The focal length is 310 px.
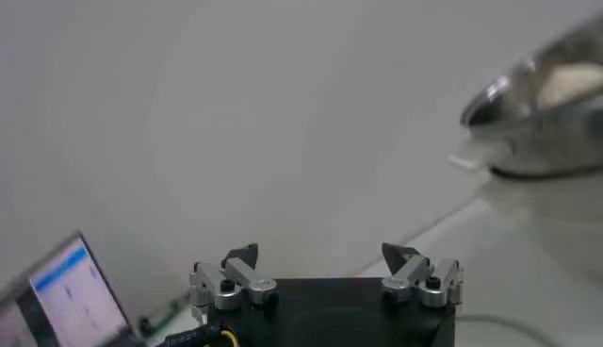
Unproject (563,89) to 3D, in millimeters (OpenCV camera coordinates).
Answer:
(322, -108, 380)

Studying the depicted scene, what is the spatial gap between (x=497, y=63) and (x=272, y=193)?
1.768ft

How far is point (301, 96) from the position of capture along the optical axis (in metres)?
0.67

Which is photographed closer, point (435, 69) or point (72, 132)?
point (435, 69)

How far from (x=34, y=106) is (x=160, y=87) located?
0.33m

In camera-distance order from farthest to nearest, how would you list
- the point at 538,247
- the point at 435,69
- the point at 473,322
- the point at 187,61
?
the point at 187,61 > the point at 435,69 > the point at 538,247 > the point at 473,322

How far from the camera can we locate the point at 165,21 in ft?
2.19

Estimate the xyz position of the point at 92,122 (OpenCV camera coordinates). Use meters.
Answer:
(-0.500, -0.128, 0.724)

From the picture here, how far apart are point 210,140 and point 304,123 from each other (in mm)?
218

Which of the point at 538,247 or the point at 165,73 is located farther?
the point at 165,73

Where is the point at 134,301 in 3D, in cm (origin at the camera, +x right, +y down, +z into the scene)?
(-44.7, 32.7, 80.5)

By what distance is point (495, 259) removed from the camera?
0.48 m

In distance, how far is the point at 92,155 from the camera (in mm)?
739

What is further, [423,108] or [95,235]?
[95,235]

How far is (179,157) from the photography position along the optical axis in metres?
0.72

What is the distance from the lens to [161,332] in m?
0.53

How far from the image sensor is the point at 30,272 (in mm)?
699

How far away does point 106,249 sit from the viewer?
2.573ft

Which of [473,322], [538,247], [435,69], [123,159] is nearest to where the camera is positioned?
[473,322]

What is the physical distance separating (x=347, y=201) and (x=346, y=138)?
0.14 m

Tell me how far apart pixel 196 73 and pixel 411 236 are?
1.977 ft

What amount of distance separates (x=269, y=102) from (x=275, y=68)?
0.07 metres

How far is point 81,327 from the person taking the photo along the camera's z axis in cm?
66.5
